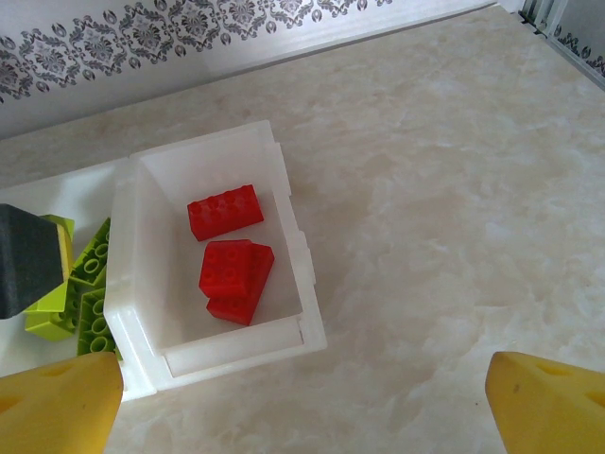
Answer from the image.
Prompt: Which should a helper touch first if told to work through the objects from right to left in this photo, the red lego seen at (232, 210) or the lime green lego seen at (89, 270)?
Response: the red lego

Prompt: To move the view from the red lego seen at (232, 210) over to the lime green lego seen at (89, 270), should the frame pan right or left?
Response: left

